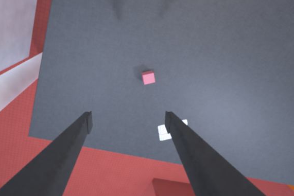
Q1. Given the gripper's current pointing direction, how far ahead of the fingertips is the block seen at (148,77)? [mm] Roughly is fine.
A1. roughly 251 millimetres

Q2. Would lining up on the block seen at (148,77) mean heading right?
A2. yes

